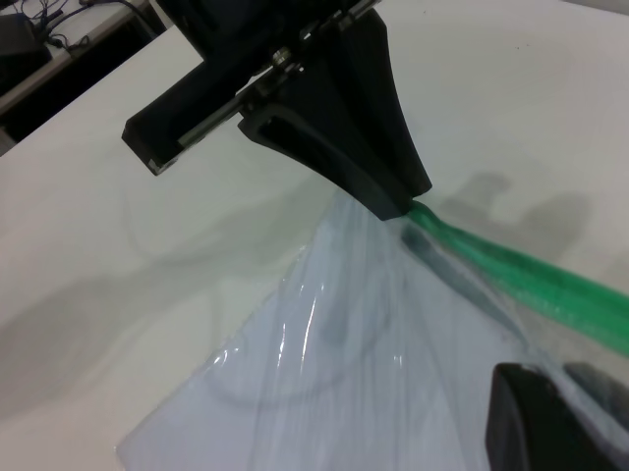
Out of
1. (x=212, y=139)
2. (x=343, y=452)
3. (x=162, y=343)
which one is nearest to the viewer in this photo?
(x=343, y=452)

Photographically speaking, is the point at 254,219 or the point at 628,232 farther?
the point at 254,219

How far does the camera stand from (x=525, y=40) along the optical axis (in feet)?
1.484

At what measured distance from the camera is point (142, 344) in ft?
1.394

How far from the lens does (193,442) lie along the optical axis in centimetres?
34.6

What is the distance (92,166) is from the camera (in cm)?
63.4

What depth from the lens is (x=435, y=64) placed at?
19.00 inches

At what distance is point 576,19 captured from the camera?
17.43 inches

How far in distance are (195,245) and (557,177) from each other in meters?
0.266

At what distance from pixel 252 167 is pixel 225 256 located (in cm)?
9.6

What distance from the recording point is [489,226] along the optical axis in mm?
356

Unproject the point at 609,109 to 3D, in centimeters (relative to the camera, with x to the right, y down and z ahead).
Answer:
(18.6, -8.1, 37.3)

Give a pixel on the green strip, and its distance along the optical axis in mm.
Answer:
[520,280], 313 mm

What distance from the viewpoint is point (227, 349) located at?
380 millimetres

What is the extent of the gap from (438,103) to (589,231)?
0.548 ft

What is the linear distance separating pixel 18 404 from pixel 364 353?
27.6cm

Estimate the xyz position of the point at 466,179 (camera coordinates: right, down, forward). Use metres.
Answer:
(0.102, -0.040, 0.389)

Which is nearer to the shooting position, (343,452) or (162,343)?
(343,452)
